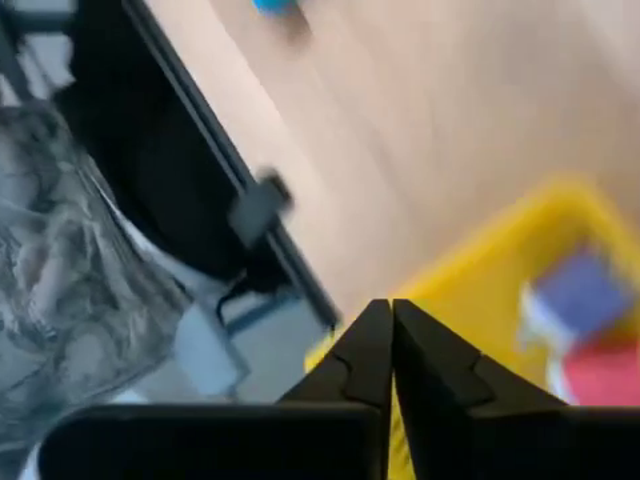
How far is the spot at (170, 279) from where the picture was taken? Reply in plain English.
The spot at (170, 279) lies at roughly 61.6 centimeters from the camera.
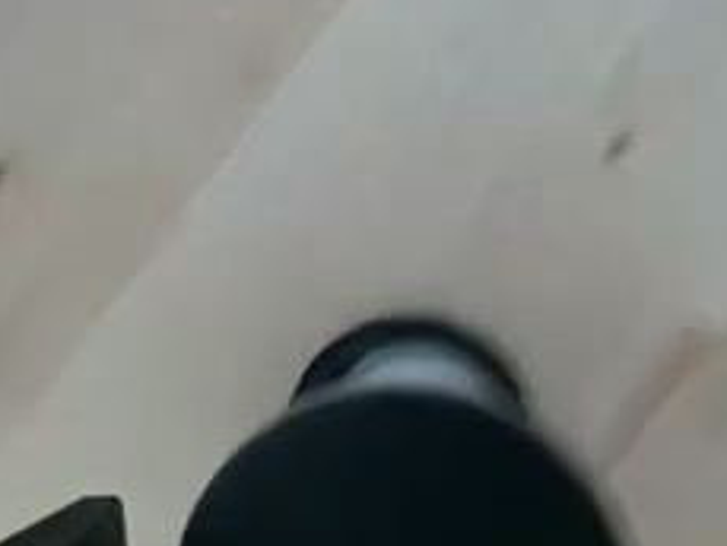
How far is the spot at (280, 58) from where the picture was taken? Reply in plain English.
The spot at (280, 58) lies at roughly 19.0 centimeters from the camera.
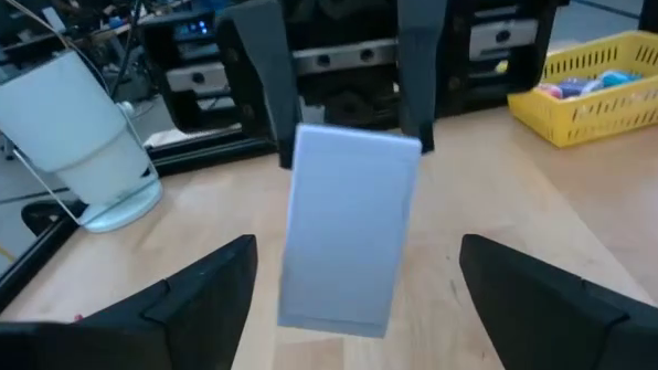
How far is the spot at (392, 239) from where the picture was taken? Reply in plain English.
The spot at (392, 239) lies at roughly 10.3 centimeters from the camera.
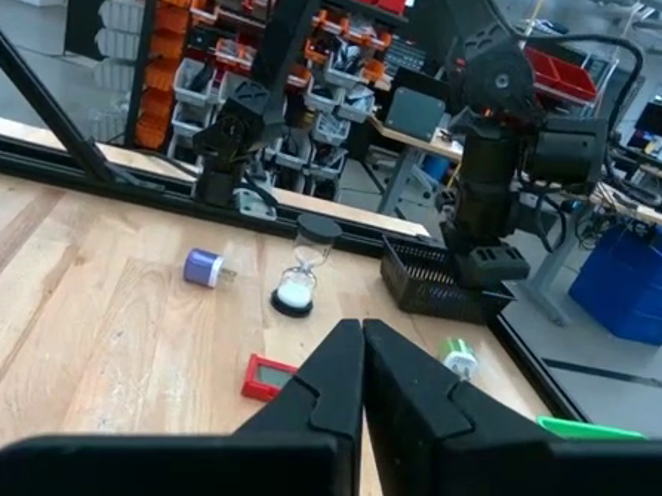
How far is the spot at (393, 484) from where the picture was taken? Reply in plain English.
The spot at (393, 484) lies at roughly 7.8 centimeters from the camera.
